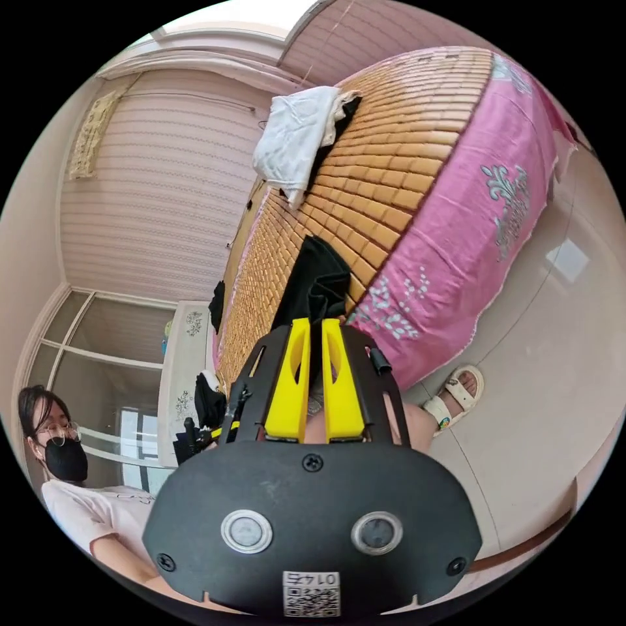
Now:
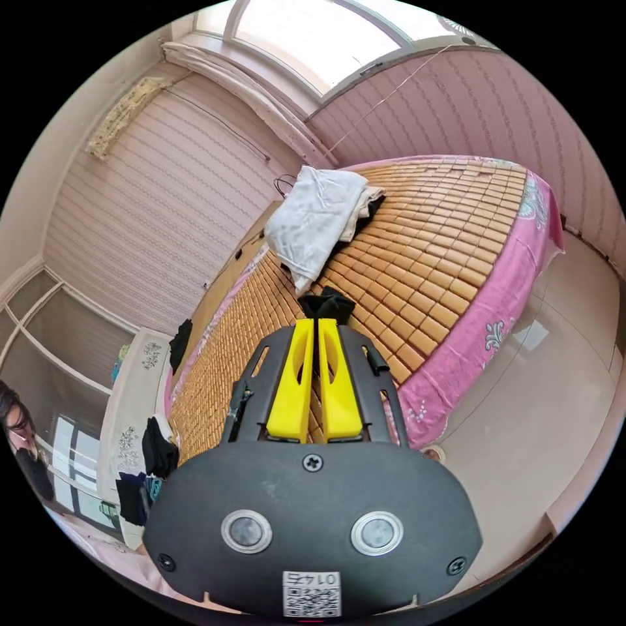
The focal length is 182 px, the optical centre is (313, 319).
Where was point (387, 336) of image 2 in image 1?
[371, 207]
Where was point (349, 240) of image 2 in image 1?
[332, 143]
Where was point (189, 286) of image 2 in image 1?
[213, 250]
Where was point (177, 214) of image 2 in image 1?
[181, 189]
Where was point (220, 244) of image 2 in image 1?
[231, 202]
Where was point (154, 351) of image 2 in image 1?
[196, 318]
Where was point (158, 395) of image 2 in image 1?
[207, 355]
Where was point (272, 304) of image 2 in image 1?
[277, 231]
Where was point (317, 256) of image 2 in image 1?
[301, 166]
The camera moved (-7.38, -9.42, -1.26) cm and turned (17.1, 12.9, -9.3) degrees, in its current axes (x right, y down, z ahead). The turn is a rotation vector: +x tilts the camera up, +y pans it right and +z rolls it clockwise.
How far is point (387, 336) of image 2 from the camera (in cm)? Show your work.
Same point in image 1: (371, 207)
Lens distortion: too large to triangulate
Depth by eye ≈ 27.1 cm
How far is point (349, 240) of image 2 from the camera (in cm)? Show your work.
Same point in image 1: (332, 143)
Lens distortion: too large to triangulate
Depth by eye ≈ 42.5 cm
